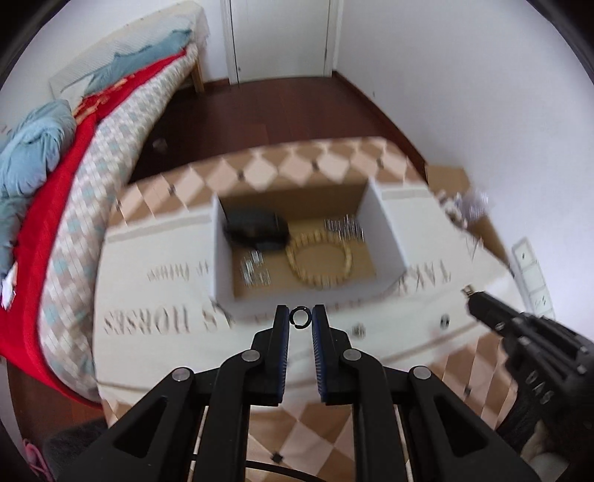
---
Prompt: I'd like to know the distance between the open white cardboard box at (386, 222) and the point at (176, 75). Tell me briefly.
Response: Estimated: 48.3 in.

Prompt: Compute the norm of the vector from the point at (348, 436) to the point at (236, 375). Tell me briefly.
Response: That's roughly 8.1 in.

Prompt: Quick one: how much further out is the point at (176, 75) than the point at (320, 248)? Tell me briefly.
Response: The point at (176, 75) sits 18.8 in further back.

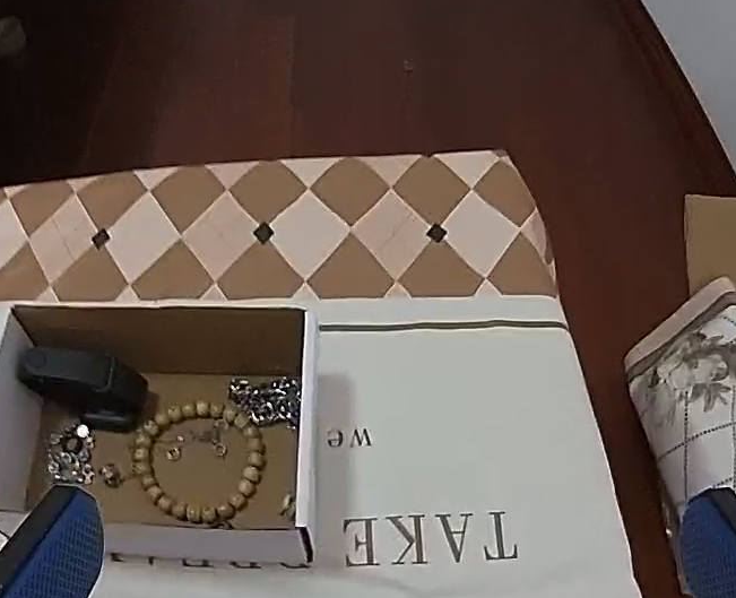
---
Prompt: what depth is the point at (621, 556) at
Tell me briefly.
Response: 14.3 in, roughly.

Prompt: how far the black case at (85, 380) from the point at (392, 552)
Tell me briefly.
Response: Best guess: 7.6 in.

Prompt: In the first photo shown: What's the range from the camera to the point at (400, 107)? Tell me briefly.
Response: The depth is 39.5 in.

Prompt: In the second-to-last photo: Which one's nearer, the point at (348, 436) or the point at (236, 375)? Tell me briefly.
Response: The point at (236, 375) is closer to the camera.

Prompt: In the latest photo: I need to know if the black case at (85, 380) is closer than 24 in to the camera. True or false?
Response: true

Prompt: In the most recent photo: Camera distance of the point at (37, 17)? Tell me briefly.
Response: 54.8 in or so.

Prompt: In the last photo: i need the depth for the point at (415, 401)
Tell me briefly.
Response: 16.3 in from the camera.

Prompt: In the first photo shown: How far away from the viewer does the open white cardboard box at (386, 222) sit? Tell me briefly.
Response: Somewhere near 8.7 in.

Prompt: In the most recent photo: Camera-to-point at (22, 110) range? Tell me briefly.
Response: I'd estimate 47.6 in.

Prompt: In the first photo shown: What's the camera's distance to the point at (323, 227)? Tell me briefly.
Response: Maybe 11.6 in.

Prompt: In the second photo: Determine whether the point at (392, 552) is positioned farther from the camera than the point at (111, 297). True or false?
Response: false

